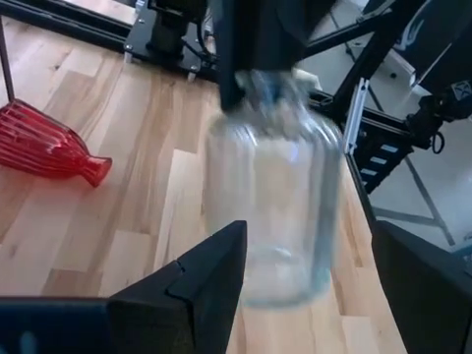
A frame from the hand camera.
[INFO] the red vase near (x=29, y=143) fingertip range: 34.5 centimeters.
